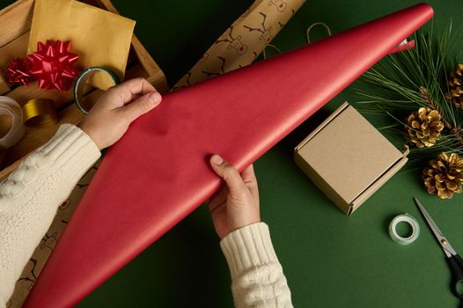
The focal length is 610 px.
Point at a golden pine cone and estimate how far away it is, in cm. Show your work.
Location: (424, 127)
Edges: (415, 144), (432, 109)
Span in pixels = sqrt((432 - 415)**2 + (144 - 109)**2) = 39 px
True span ~ 5.9 cm
Distance = focal length * true span / span in pixels = 610 * 5.9 / 39 = 92.3 cm
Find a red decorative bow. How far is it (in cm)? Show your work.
Location: (54, 65)
Edges: (46, 41), (62, 90)
Span in pixels = sqrt((62 - 46)**2 + (90 - 41)**2) = 52 px
True span ~ 8.0 cm
Distance = focal length * true span / span in pixels = 610 * 8.0 / 52 = 93.8 cm
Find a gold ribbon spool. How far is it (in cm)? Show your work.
Location: (40, 113)
Edges: (23, 113), (55, 113)
Span in pixels = 55 - 23 = 32 px
True span ~ 5.1 cm
Distance = focal length * true span / span in pixels = 610 * 5.1 / 32 = 97.2 cm
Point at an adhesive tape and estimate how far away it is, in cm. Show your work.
Location: (84, 80)
Edges: (74, 99), (106, 69)
Span in pixels = sqrt((106 - 74)**2 + (99 - 69)**2) = 44 px
True span ~ 6.7 cm
Distance = focal length * true span / span in pixels = 610 * 6.7 / 44 = 92.9 cm
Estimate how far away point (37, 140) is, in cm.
97.1
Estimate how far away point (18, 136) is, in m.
0.958
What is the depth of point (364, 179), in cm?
90.9
